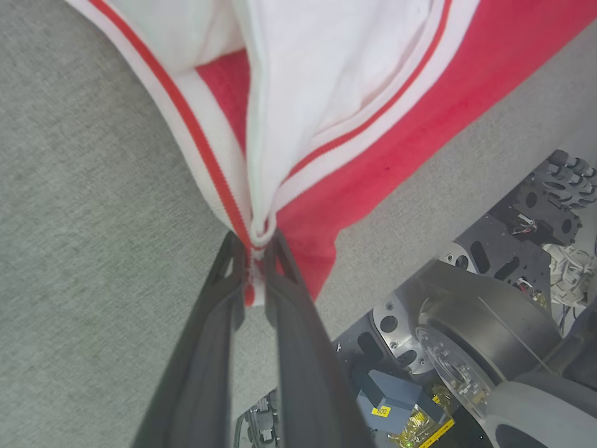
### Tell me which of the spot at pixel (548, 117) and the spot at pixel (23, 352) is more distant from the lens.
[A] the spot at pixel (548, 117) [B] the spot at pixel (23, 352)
[A]

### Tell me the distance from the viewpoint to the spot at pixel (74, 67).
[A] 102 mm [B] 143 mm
[A]

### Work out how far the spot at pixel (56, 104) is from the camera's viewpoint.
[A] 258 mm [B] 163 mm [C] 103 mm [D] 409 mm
[C]

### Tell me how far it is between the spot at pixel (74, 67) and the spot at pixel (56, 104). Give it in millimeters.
15 mm

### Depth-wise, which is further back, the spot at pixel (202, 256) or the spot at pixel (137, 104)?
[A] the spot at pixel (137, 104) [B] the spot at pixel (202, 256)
[B]

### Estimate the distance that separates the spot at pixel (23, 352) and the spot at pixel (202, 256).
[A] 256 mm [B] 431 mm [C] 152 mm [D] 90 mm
[D]

